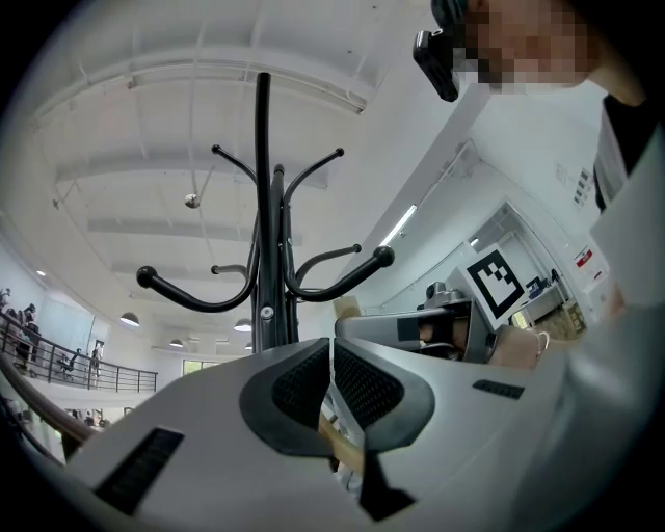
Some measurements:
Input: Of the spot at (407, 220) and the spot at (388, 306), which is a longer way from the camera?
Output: the spot at (388, 306)
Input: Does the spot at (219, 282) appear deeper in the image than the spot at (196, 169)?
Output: yes
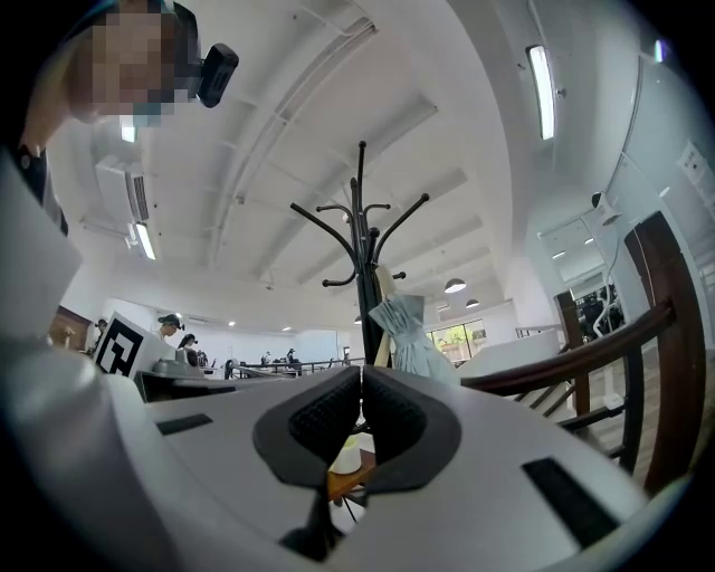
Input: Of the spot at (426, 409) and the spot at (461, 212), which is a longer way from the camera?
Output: the spot at (461, 212)
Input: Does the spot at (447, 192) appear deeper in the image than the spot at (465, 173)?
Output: yes
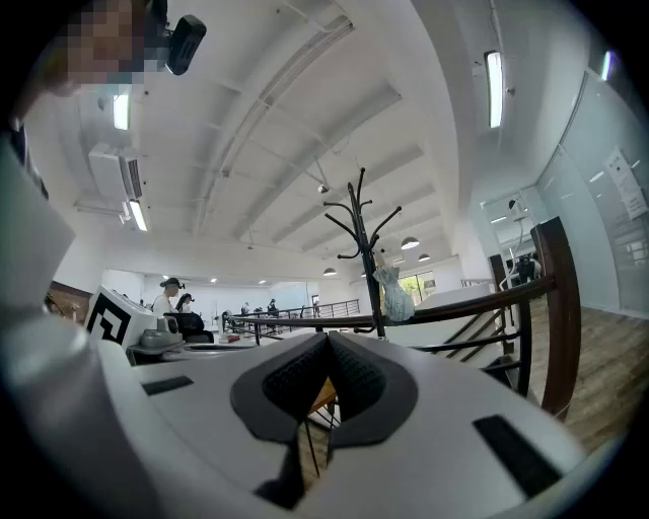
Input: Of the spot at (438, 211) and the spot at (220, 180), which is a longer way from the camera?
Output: the spot at (438, 211)
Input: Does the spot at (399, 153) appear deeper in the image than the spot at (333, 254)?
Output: no
